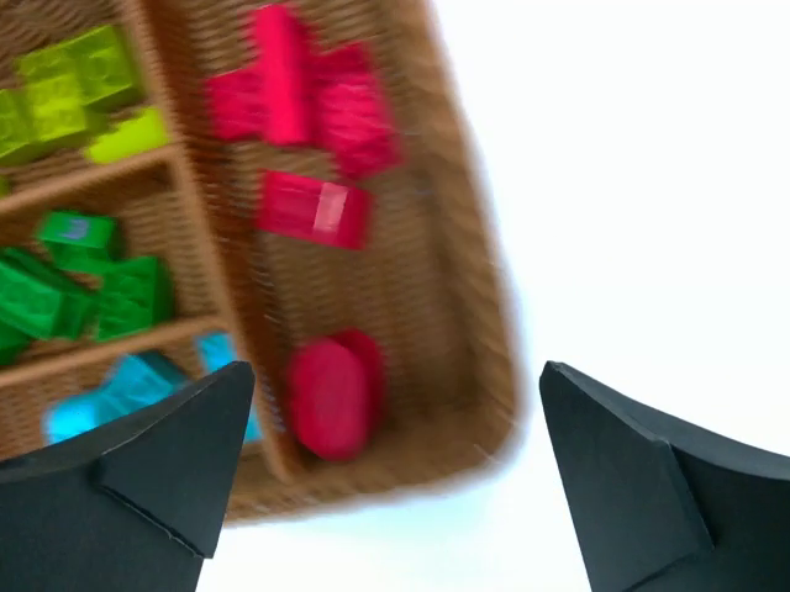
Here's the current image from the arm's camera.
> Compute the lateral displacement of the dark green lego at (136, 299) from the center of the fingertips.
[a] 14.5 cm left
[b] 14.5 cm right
[a]
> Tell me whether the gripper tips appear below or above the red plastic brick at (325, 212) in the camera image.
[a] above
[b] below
[b]
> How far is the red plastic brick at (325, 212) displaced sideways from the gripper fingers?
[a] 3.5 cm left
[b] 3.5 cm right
[a]
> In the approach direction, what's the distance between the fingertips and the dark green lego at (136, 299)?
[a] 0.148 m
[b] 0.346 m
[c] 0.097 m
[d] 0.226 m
[c]
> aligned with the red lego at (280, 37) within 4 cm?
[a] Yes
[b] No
[b]
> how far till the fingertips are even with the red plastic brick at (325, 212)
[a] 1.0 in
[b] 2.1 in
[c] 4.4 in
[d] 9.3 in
[c]
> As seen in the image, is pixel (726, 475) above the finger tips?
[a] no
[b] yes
[a]
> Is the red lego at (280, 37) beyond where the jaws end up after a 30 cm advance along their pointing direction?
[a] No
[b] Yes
[a]
